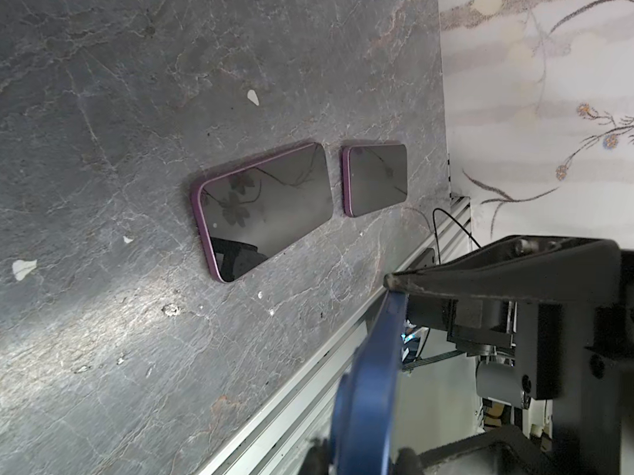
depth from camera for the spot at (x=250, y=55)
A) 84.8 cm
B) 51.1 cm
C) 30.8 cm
C
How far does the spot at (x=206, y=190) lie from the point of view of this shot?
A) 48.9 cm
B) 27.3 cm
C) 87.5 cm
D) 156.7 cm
B
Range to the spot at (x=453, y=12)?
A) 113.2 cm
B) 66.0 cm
B
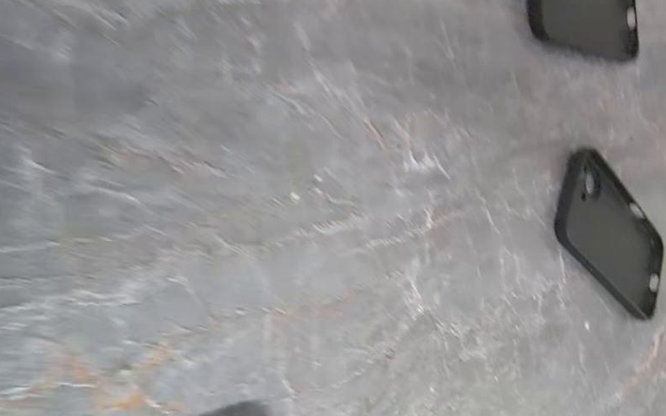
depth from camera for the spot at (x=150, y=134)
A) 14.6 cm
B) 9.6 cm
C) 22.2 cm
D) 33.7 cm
C
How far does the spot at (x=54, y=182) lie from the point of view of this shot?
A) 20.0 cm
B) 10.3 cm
A
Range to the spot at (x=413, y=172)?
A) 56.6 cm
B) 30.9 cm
B
